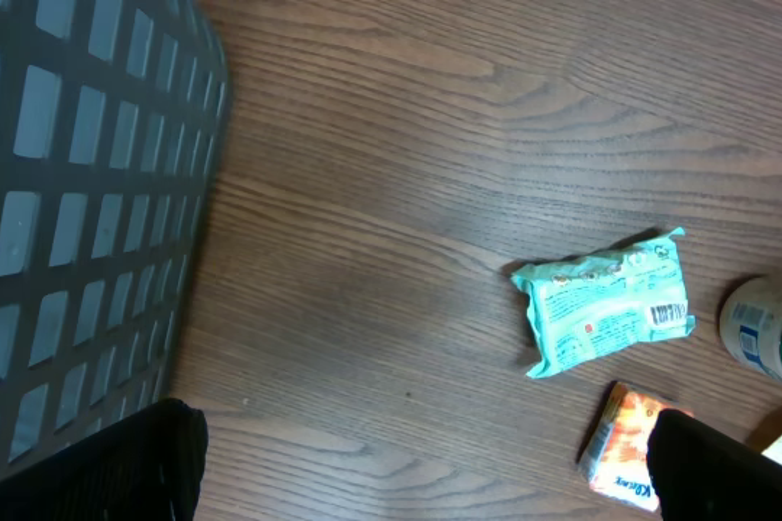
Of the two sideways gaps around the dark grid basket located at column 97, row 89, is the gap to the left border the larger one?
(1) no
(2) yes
1
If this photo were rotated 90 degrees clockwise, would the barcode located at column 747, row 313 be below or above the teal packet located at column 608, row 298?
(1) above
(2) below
2
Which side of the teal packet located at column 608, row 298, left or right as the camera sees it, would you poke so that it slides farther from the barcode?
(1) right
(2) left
1
